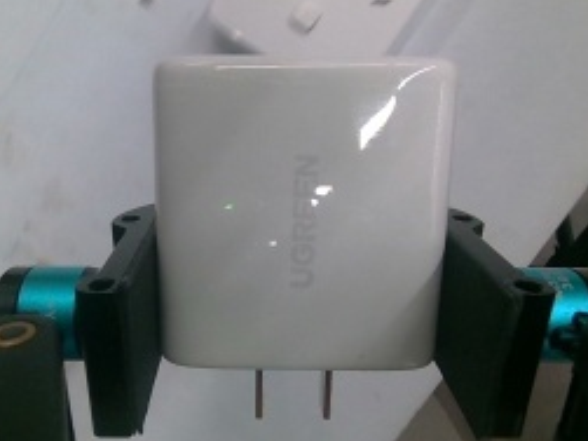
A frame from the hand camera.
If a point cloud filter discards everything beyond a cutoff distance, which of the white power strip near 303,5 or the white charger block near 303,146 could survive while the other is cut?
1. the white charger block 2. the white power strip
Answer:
1
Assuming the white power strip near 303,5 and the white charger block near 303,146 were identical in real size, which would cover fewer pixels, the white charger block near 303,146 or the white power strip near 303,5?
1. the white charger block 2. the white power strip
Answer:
2
